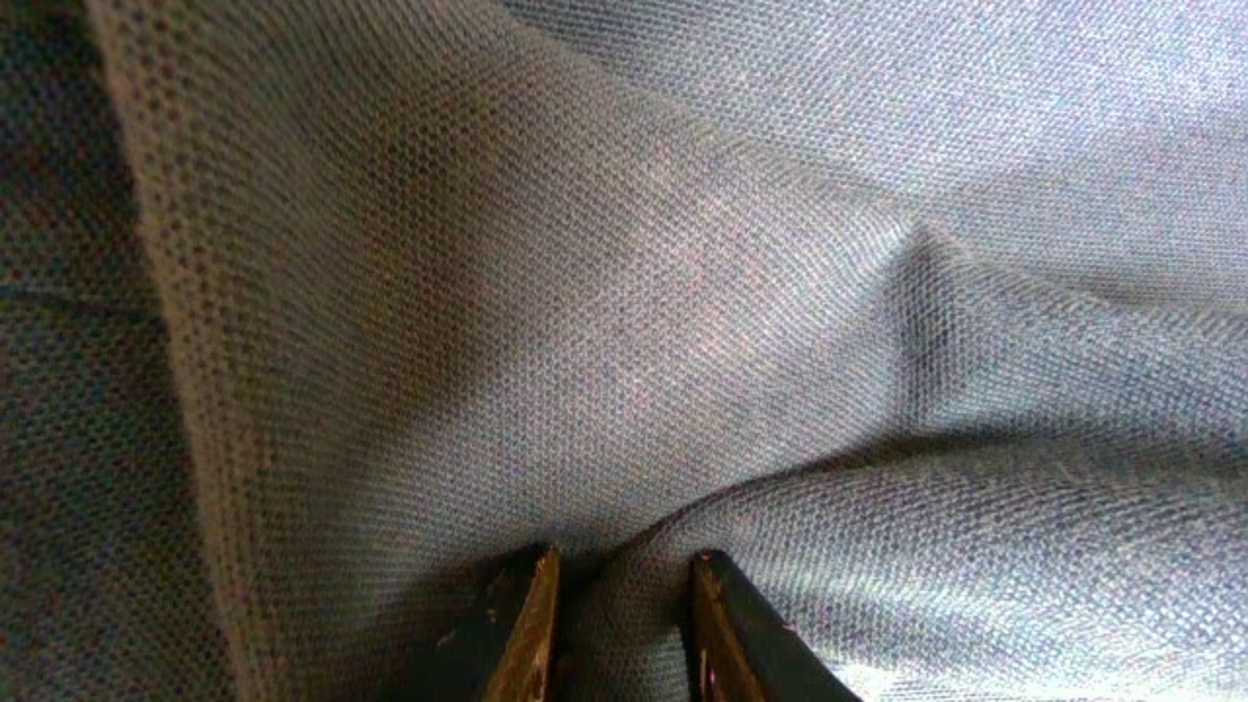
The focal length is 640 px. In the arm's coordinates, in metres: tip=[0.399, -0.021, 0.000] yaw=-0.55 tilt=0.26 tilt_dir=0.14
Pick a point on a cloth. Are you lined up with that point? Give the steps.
Cloth: at (609, 299)
Going straight down, the gripper lands at: (619, 576)
Offset right in the picture ≈ -0.003 m
Offset up in the picture ≈ 0.044 m
Picture right, in the arm's axes = (cos(yaw), sin(yaw)) = (cos(-0.55), sin(-0.55)) = (0.853, -0.523)
Picture up, in the arm's axes = (-sin(yaw), cos(yaw)) = (0.523, 0.853)
Move = offset right * picture right + offset up * picture up = -0.003 * (0.853, -0.523) + 0.044 * (0.523, 0.853) = (0.020, 0.039) m
Target = tip + move = (0.399, -0.021) + (0.020, 0.039) = (0.419, 0.018) m
Distance to move = sqrt(0.020^2 + 0.039^2) = 0.044 m
Lined up (within 0.02 m)? 0.044 >= 0.02, so no
